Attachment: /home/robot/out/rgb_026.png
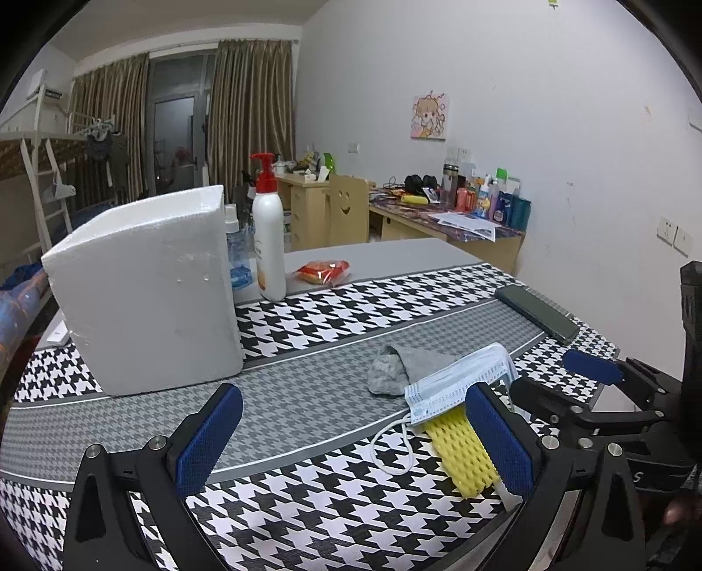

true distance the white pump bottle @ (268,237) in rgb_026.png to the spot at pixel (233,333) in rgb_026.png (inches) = 5.7
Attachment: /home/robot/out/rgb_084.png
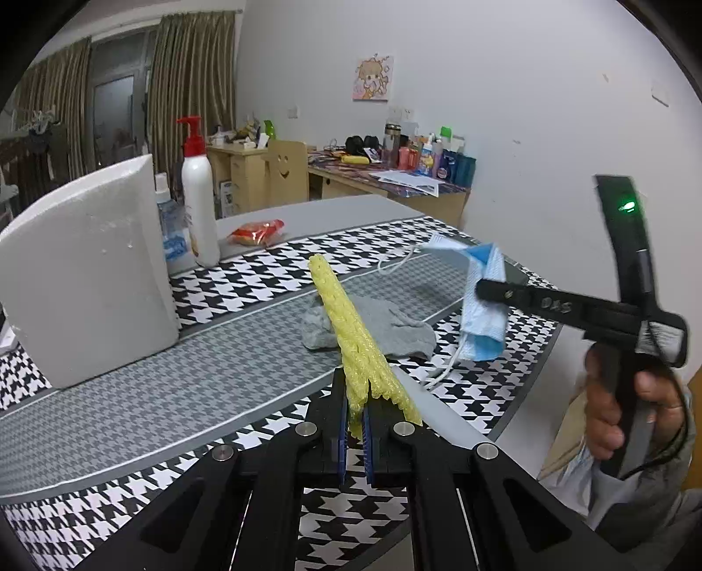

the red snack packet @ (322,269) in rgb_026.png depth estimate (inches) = 16.2
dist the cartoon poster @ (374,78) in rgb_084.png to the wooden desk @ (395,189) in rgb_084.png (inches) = 40.9
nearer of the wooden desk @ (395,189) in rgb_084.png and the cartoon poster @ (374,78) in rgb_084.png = wooden desk
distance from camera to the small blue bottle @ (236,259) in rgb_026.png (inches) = 14.5
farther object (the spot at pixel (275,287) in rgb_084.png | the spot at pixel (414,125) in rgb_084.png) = spot at pixel (414,125) in rgb_084.png
